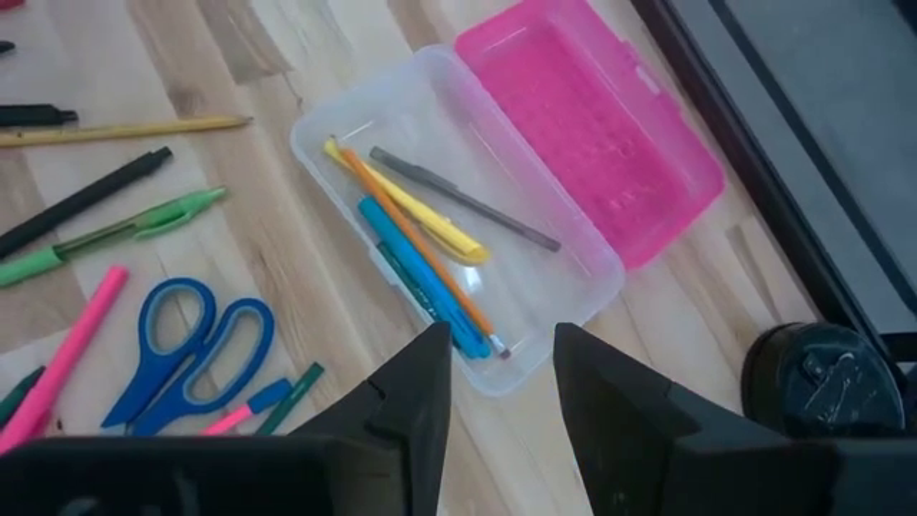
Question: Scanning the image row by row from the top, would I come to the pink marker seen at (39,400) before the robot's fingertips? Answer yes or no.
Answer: no

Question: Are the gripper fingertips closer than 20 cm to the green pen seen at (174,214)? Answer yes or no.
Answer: no

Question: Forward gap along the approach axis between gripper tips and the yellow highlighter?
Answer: 20.6 cm

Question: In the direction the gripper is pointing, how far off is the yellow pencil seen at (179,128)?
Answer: 21.9 cm

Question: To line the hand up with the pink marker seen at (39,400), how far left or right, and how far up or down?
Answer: 23.6 cm to the left / 10.1 cm down

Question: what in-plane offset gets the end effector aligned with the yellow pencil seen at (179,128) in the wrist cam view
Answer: 19.5 cm to the left / 3.1 cm up

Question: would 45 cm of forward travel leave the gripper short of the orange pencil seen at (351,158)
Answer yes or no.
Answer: no

